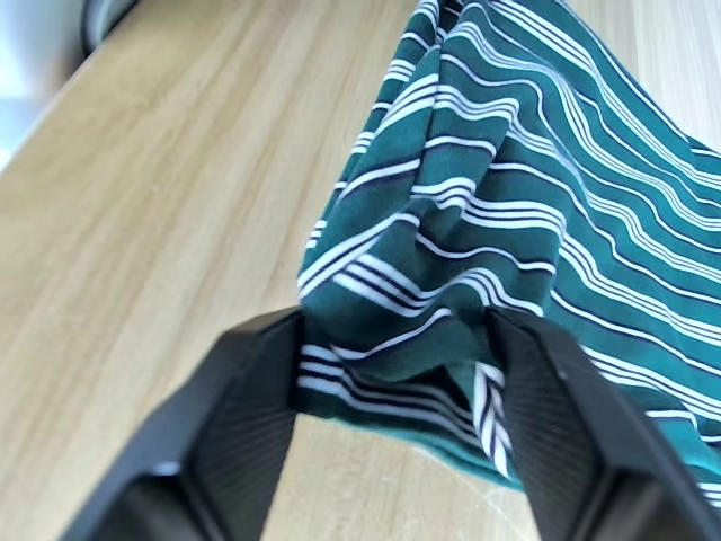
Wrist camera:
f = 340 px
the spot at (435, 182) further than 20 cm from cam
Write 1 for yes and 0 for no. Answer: 0
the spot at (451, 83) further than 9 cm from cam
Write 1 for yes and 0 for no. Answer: 1
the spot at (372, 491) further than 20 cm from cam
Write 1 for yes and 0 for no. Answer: 0
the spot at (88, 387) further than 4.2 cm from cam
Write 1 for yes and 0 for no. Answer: 1
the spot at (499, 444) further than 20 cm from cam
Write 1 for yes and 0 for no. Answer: 0
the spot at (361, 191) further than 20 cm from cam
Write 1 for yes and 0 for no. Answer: 0
